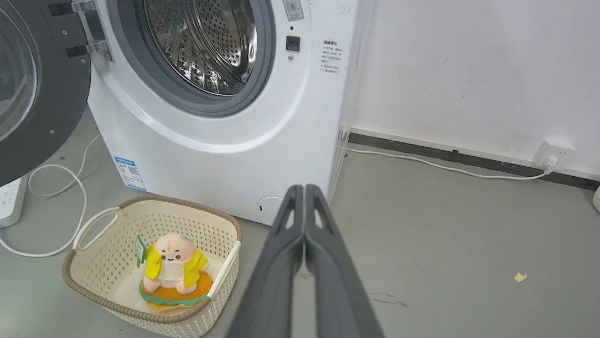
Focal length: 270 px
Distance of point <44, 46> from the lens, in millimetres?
460 millimetres.
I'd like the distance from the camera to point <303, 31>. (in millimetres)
426 millimetres.
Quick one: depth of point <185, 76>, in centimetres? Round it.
60 centimetres.
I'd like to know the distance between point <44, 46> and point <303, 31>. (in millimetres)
459 millimetres.
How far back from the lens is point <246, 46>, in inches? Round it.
20 inches.
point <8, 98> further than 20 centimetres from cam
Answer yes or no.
Yes.
